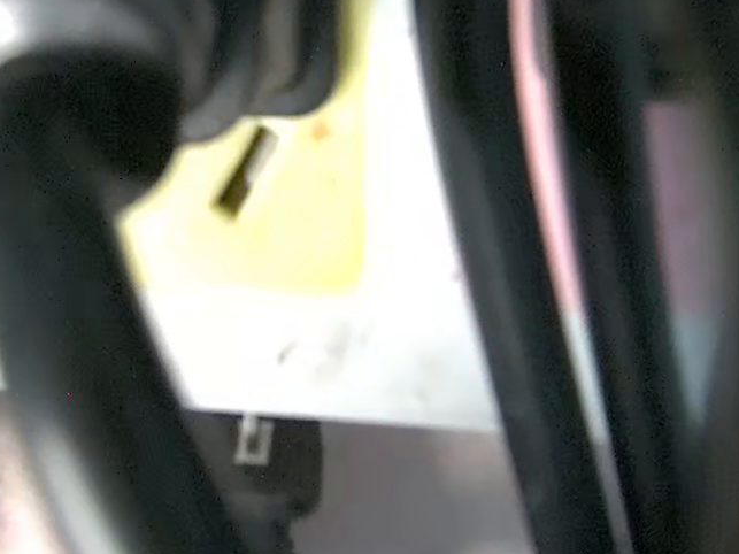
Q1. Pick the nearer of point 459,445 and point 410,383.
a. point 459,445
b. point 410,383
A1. b

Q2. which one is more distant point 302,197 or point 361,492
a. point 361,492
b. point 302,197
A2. a

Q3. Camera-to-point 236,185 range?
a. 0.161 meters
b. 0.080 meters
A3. b

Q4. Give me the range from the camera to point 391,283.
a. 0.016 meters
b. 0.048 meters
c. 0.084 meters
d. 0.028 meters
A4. c

